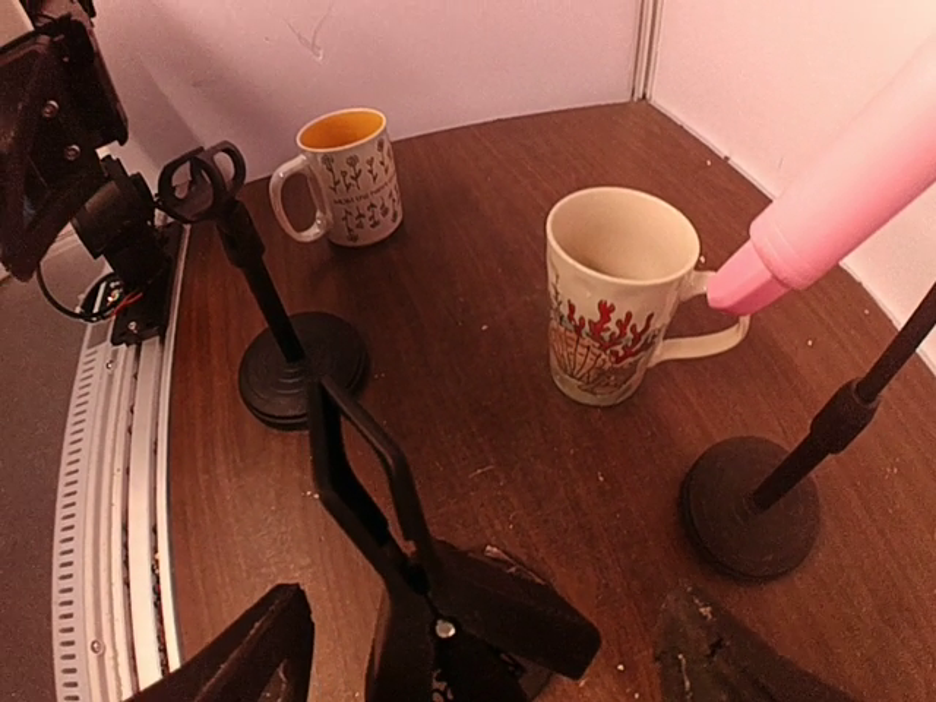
(1) Would the camera flash's light be weaker by the time it reached the pink microphone than at the yellow-lined mug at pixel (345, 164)?
Solution: No.
(2) Told to pick the object farther right in the photo, which should the robot choose: the yellow-lined mug or the pink microphone?
Solution: The pink microphone.
(3) On which side of the yellow-lined mug, left or right as the camera sees it, should a brace go so it doesn't tip when the gripper pulls it sideways?
Solution: Right.
(4) If the pink microphone were pushed farther away from the gripper in the camera view, which side of the gripper would it end up on, right or left?
Solution: Right.
(5) If this photo were converted to a disparity image with closer points shown lighter, which would be lighter, the pink microphone or the yellow-lined mug?
Solution: The pink microphone.
